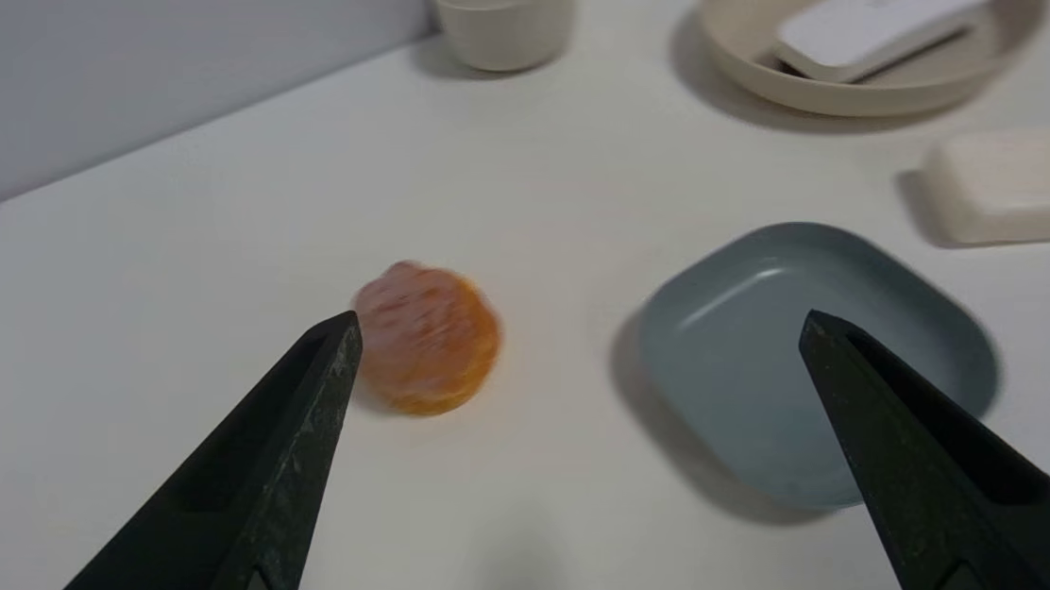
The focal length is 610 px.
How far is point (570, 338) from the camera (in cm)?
32.1
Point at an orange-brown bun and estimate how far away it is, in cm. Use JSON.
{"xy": [428, 341], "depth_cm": 27.7}
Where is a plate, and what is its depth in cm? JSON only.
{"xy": [872, 93], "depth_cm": 34.8}
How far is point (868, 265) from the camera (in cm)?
29.4
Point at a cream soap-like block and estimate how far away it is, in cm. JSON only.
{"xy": [1027, 184], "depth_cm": 29.6}
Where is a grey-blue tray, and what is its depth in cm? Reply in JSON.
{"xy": [757, 359], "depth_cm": 29.1}
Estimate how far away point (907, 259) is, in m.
0.315
